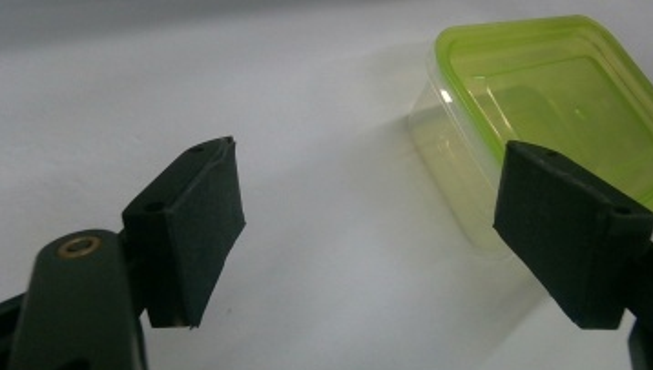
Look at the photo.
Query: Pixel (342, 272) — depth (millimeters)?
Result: Close to 161 millimeters.
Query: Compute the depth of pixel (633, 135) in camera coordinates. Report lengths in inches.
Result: About 8.0 inches.
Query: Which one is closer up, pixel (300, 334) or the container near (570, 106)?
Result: Pixel (300, 334) is closer to the camera.
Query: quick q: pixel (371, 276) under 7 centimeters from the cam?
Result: No
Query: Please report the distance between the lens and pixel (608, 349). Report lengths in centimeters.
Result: About 19.3 centimeters.
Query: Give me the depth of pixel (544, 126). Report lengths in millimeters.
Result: Roughly 189 millimeters from the viewpoint.
